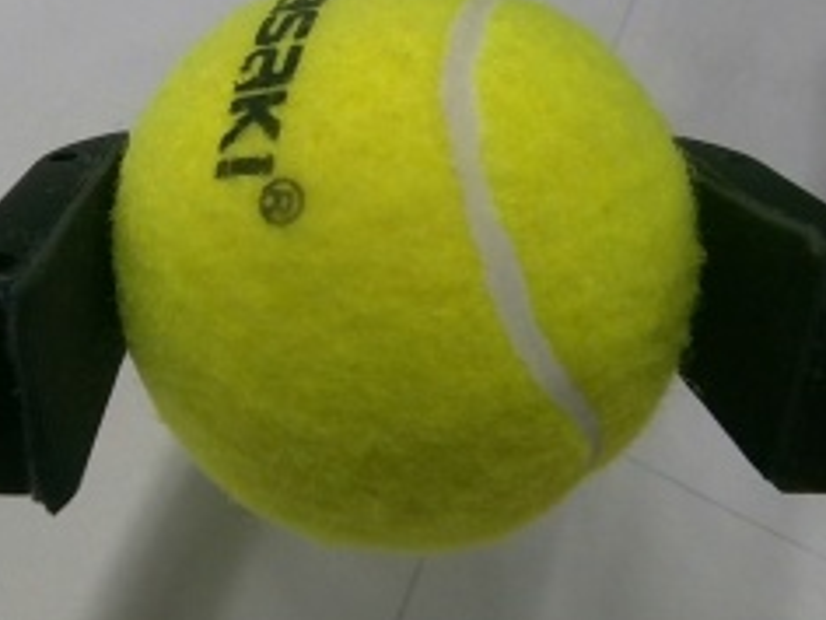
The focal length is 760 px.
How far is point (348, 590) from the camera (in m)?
0.133
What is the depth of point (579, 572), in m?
0.141
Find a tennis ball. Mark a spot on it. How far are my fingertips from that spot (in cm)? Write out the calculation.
Where the fingertips would meet: pixel (408, 296), depth ≈ 11.2 cm
Tennis ball: pixel (407, 250), depth ≈ 7.2 cm
Ahead = object depth − fingertip depth = 7.2 − 11.2 = -4.0 cm
Right of the fingertips ≈ -0.4 cm
Down from the fingertips ≈ -0.7 cm
Distance = √(ahead² + right² + down²) = √((-4.0)² + (-0.4)² + (-0.7)²) = 4.1 cm
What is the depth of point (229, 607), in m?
0.128
